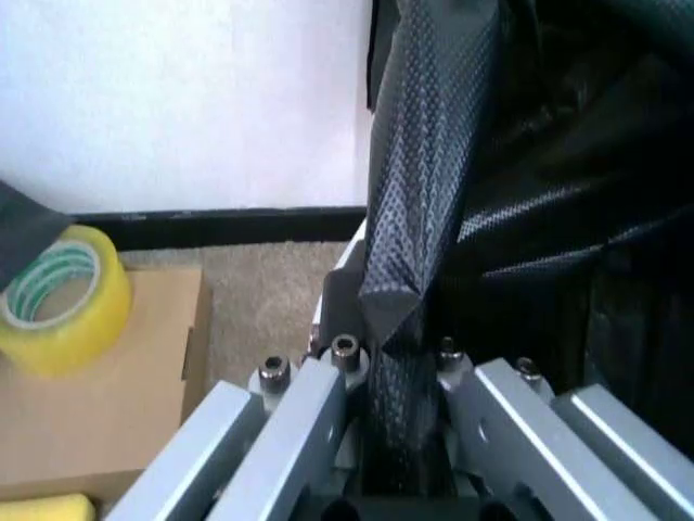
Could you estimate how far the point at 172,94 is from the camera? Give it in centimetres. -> 38.2 centimetres
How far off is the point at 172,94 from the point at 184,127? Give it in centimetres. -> 3.2 centimetres
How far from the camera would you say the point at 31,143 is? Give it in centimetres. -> 38.9 centimetres
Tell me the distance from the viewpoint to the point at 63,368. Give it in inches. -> 13.4 inches
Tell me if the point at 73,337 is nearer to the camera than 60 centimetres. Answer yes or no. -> Yes
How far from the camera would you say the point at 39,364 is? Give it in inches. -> 12.9 inches
